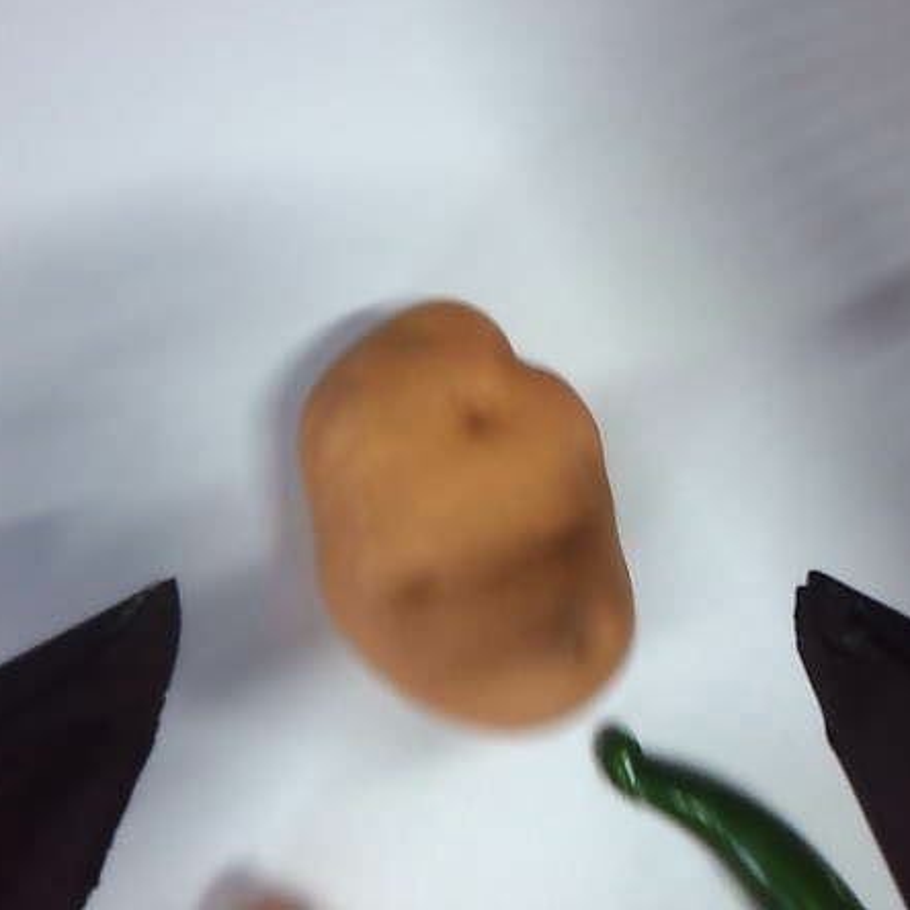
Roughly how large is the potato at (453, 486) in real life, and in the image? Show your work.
Actual size ~ 9.1 cm
Edges: (415, 303), (504, 731)
Size in the image = sqrt((504 - 415)**2 + (731 - 303)**2) = 437 px
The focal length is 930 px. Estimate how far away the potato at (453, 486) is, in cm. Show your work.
Depth = focal length * actual size / size in the image = 930 * 9.1 / 437 = 19.4 cm
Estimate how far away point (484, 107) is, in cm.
27.1
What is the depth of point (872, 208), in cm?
28.9
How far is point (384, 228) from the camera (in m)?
0.254
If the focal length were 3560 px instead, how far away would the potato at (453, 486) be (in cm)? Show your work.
Depth = focal length * actual size / size in the image = 3560 * 9.1 / 437 = 74.1 cm
